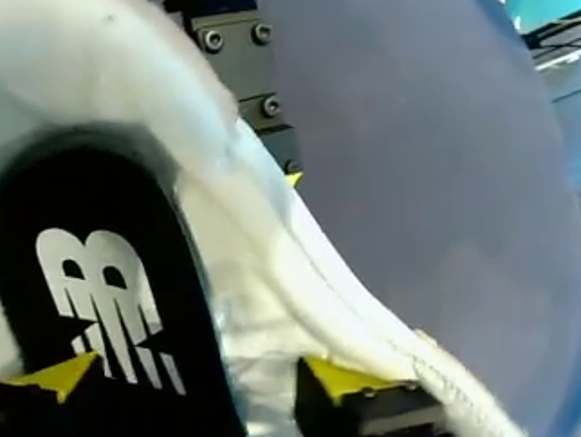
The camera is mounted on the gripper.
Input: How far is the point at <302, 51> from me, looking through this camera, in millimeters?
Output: ~181 mm
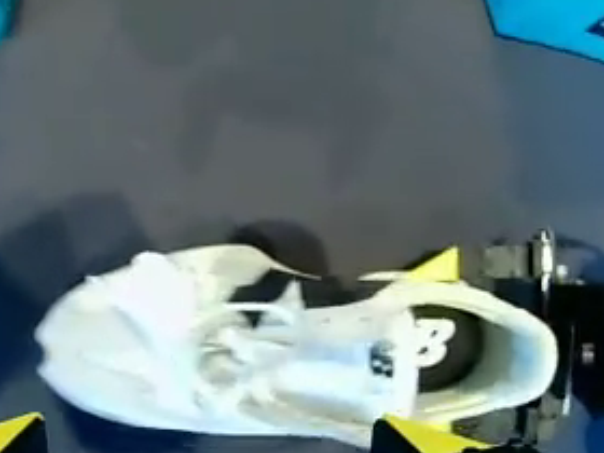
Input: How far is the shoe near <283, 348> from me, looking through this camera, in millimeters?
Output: ~209 mm
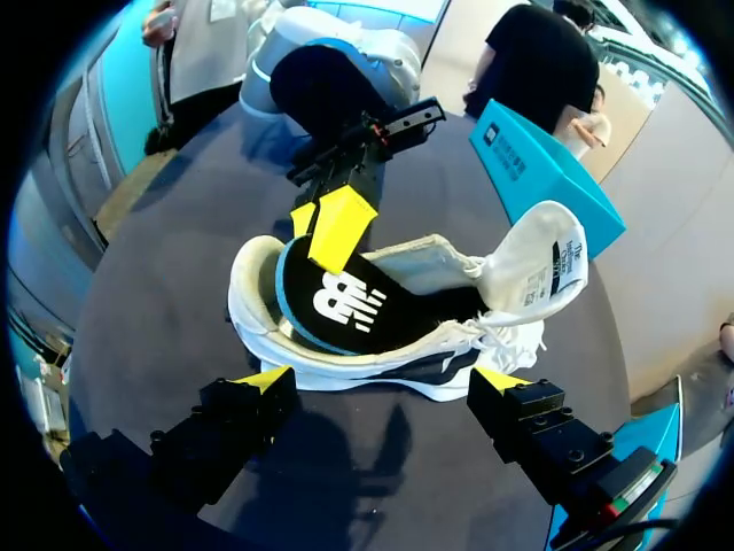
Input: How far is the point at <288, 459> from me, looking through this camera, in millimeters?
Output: ~147 mm
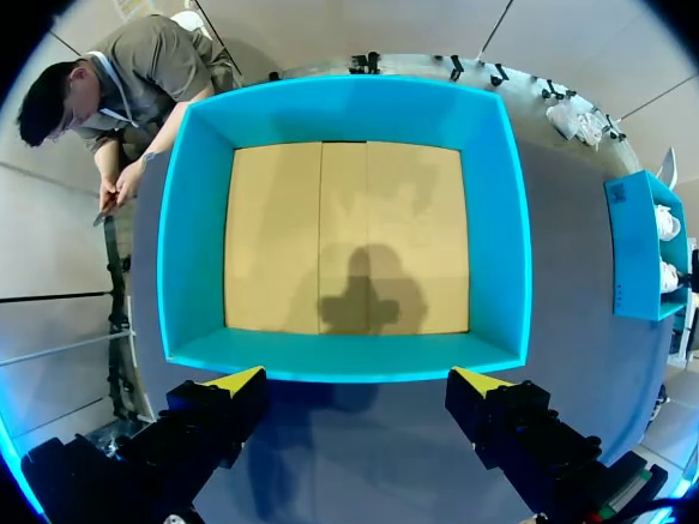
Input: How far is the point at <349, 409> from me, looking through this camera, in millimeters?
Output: ~331 mm
